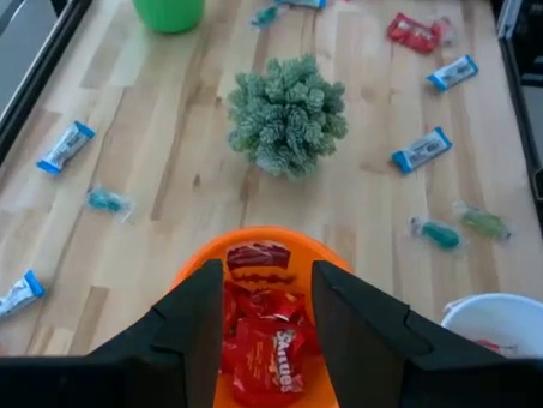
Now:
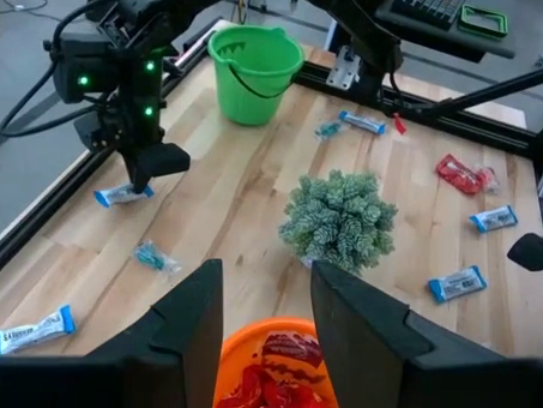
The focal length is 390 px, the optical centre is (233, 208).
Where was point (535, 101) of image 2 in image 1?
out of view
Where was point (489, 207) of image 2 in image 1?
[447, 61]
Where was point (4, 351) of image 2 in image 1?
out of view
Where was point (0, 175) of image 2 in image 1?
out of view
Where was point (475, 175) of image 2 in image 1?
[429, 30]
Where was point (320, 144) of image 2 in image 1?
[259, 35]
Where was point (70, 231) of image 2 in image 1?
[13, 195]
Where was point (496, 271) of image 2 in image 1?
[460, 128]
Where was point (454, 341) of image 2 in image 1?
on the gripper
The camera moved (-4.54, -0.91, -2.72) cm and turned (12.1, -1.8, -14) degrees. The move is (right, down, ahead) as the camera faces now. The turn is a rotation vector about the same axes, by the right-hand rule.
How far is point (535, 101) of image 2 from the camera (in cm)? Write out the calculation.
Match in image 1: out of view, so can't triangulate
Depth by eye ≈ 225.1 cm
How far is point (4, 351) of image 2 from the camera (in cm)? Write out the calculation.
Match in image 1: out of view, so can't triangulate
Depth by eye ≈ 42.6 cm
